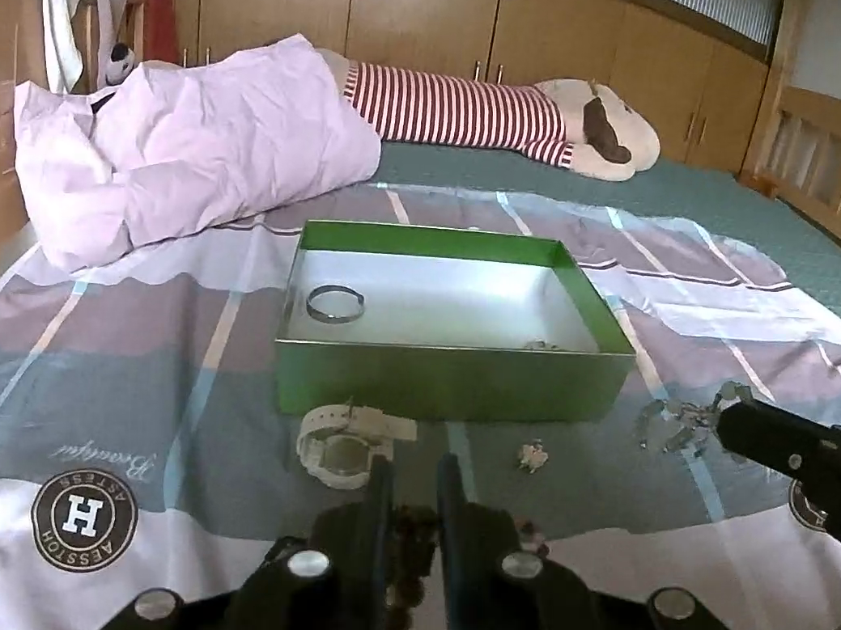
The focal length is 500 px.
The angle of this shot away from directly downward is 56°.
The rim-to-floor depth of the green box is 0.069 m.
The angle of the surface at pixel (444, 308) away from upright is 87°.
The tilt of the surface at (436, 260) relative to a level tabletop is 82°.
